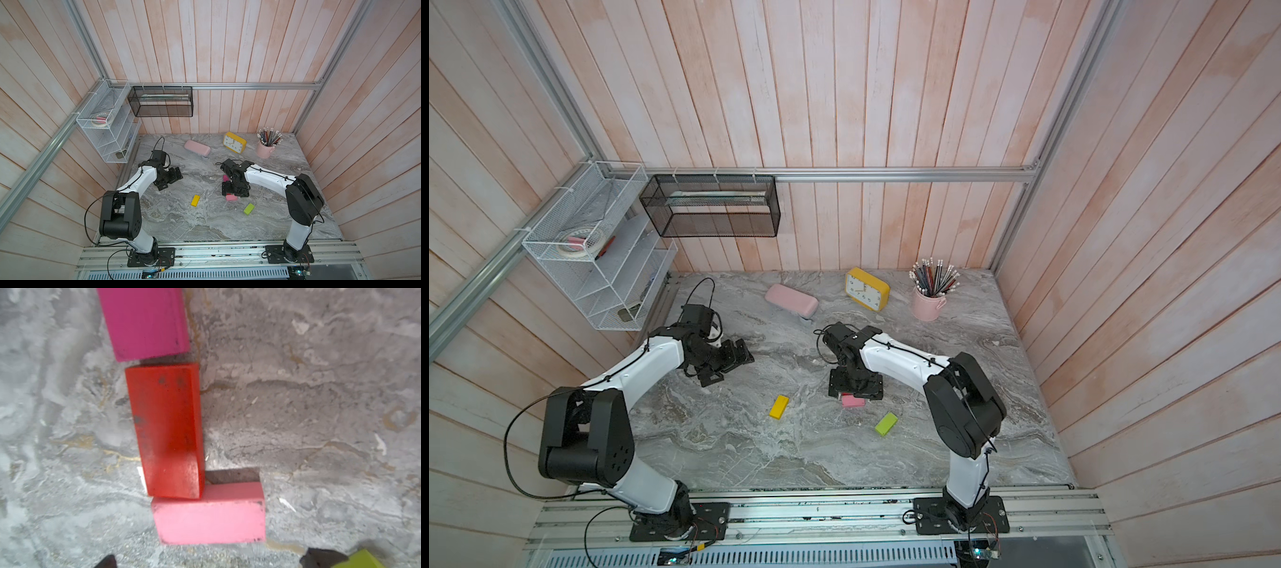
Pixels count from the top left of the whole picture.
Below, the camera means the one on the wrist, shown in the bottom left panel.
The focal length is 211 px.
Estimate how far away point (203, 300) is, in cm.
8.5
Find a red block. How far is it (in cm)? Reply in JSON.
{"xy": [166, 429], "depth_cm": 9.3}
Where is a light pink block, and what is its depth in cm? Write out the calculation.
Location: (209, 519)
Endpoints: (153, 517), (265, 511)
Apparent span = √((265 − 153)² + (517 − 511)²) = 112 px
True span ≈ 5.9 cm
Distance = focal length × true span ÷ apparent span = 211 × 5.9 ÷ 112 = 11.1 cm
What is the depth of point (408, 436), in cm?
10.2
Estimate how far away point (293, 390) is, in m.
0.097
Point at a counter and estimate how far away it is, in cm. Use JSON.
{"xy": [379, 393], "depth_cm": 9.5}
